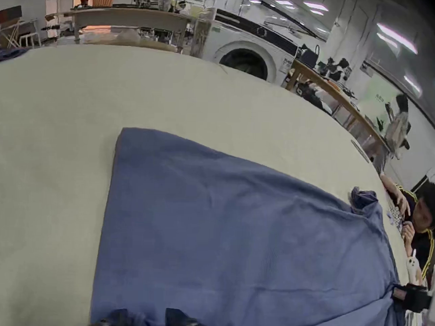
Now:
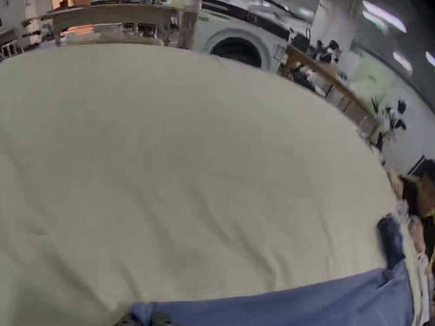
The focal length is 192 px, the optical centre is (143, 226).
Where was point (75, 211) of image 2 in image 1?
[99, 154]
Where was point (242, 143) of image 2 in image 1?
[226, 128]
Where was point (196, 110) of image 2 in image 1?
[193, 104]
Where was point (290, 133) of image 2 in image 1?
[273, 127]
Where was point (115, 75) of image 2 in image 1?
[131, 74]
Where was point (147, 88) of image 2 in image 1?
[156, 85]
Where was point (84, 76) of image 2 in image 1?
[105, 72]
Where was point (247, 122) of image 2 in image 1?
[234, 115]
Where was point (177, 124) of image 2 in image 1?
[176, 111]
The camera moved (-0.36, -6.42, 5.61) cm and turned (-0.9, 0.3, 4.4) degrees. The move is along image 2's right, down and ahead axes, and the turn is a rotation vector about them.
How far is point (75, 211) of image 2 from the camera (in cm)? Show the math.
Same point in image 1: (99, 154)
Lens distortion: too large to triangulate
Depth ≈ 13.1 cm
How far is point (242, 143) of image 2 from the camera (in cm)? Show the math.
Same point in image 1: (226, 128)
Lens distortion: too large to triangulate
Depth ≈ 19.2 cm
